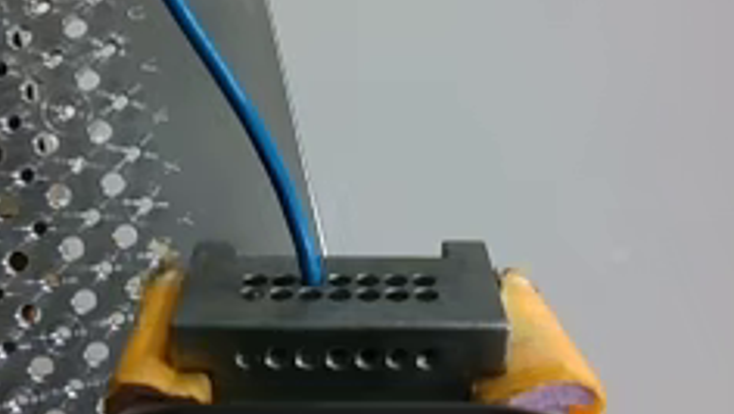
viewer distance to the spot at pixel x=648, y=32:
0.411 m
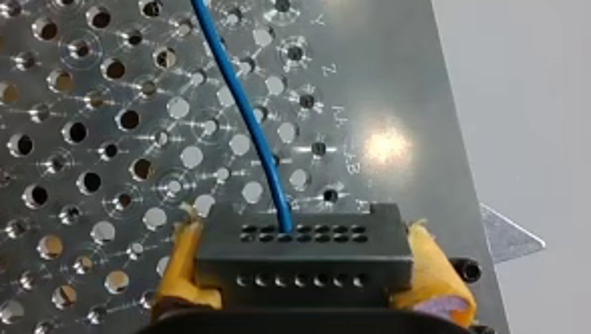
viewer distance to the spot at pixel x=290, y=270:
0.112 m
